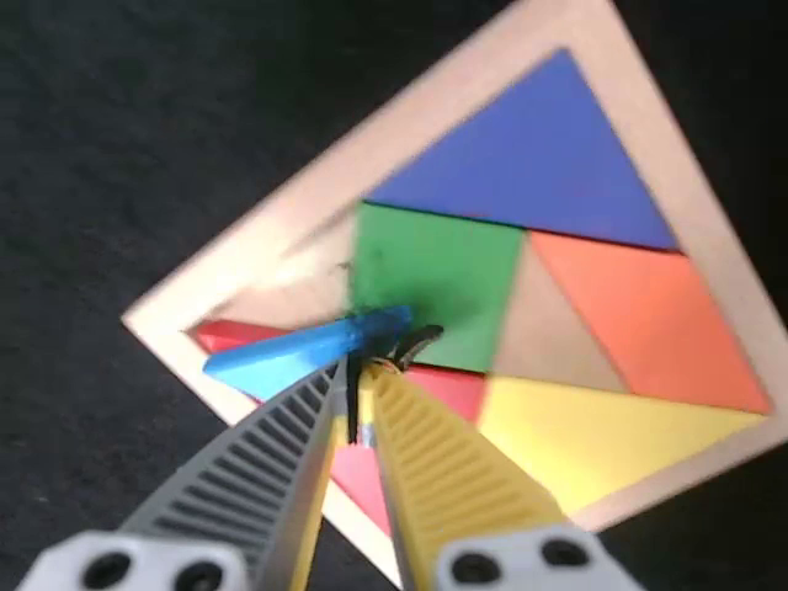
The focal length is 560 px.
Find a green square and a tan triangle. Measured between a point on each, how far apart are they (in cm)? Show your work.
Green square: at (437, 289), depth: about 12.0 cm
Tan triangle: at (554, 339), depth: about 12.5 cm
Offset in the image plane: about 2.9 cm
Depth offset = 12.5 - 12.0 = 0.5 cm
Straight-line distance = sqrt(offset in the image plane^2 + depth offset^2) = sqrt(2.9^2 + 0.5^2) = 2.9 cm
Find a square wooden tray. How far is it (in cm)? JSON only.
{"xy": [246, 261], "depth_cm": 12.0}
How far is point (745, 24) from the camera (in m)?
0.10
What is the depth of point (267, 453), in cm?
9.5
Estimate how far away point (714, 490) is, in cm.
14.8
